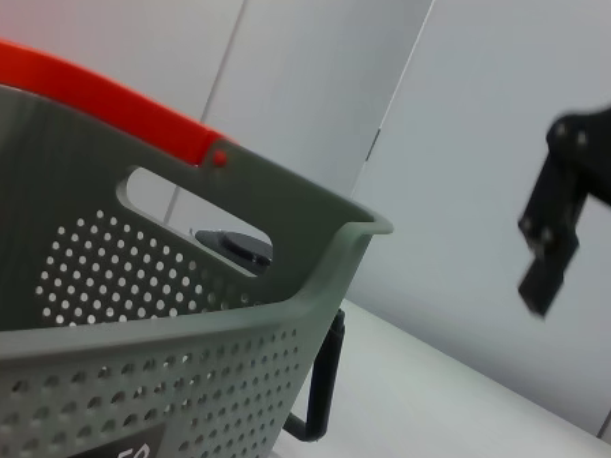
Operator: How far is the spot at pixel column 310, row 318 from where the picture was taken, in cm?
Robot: 35 cm
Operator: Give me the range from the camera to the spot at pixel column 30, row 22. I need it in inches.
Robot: 20 in
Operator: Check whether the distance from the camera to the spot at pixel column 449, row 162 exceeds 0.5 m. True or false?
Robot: true
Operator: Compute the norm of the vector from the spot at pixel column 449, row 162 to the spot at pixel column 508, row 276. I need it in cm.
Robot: 16 cm
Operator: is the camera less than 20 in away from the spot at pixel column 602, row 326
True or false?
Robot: false
